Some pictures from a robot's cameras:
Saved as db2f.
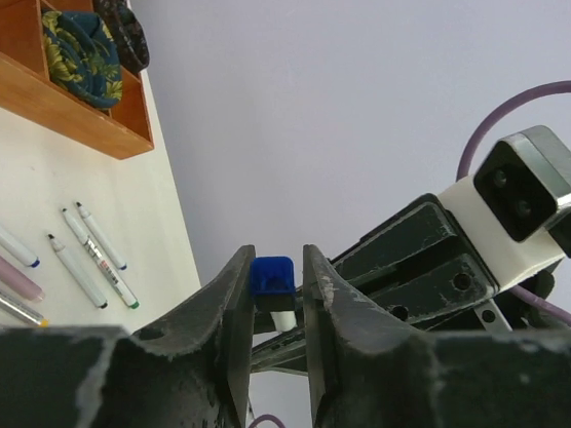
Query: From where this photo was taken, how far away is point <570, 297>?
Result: It's about 59.6 cm away.
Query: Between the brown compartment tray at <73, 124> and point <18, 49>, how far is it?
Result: Roughly 7.5 cm in a straight line.
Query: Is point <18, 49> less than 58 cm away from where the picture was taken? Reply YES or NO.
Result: YES
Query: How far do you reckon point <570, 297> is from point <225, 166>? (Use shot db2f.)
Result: About 57.7 cm, straight-line.
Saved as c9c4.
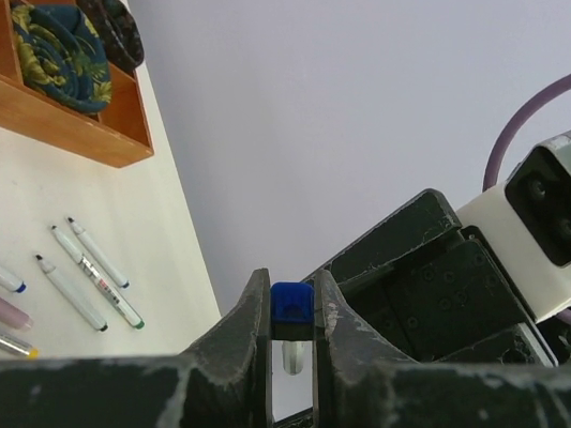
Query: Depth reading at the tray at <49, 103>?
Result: The camera is 32.4 cm from the tray at <49, 103>.
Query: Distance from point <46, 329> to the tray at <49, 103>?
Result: Estimated: 16.9 cm.
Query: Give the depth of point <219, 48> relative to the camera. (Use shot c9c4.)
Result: Around 69.0 cm.
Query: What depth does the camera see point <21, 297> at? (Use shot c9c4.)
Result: The depth is 30.0 cm.
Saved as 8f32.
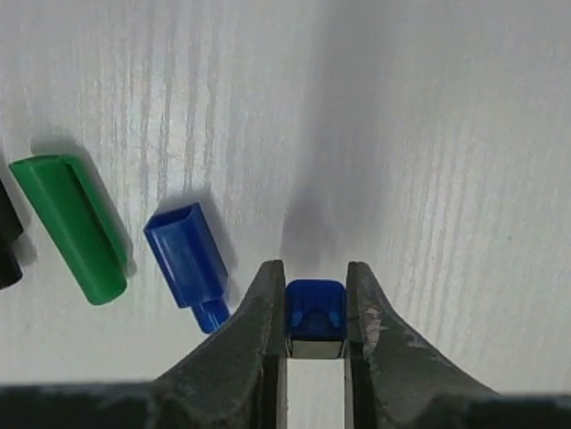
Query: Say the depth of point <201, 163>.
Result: Estimated at 15.1 cm.
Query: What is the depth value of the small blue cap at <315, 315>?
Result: Approximately 12.3 cm.
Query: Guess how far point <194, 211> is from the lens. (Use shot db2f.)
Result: 69.8 cm.
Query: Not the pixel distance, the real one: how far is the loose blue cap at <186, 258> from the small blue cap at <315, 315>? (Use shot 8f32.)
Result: They're about 4.2 cm apart.
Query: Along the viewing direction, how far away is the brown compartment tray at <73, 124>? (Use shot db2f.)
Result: Looks like 37.4 cm.
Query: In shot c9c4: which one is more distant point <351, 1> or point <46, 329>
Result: Point <351, 1> sits farther back.
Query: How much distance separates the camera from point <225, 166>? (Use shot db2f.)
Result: It's 69.4 cm away.
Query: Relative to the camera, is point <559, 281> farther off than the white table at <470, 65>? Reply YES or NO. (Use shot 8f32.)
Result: YES
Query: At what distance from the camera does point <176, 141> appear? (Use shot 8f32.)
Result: Its depth is about 14.9 cm.
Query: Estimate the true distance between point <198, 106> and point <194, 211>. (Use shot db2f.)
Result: I get 18.8 cm.
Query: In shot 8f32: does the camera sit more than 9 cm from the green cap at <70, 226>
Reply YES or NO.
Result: YES
